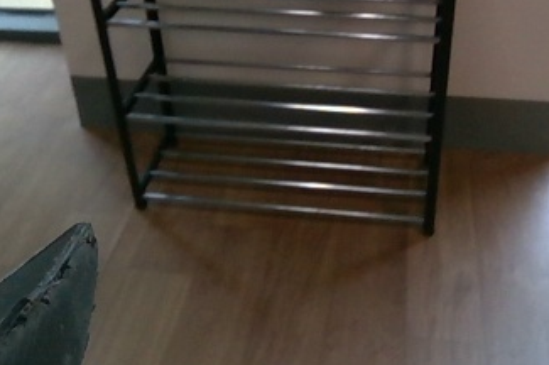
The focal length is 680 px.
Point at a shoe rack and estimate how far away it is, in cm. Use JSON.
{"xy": [311, 134], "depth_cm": 123.3}
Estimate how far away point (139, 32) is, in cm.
120.3
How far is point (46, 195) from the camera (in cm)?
109.4
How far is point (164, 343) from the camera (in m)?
0.86
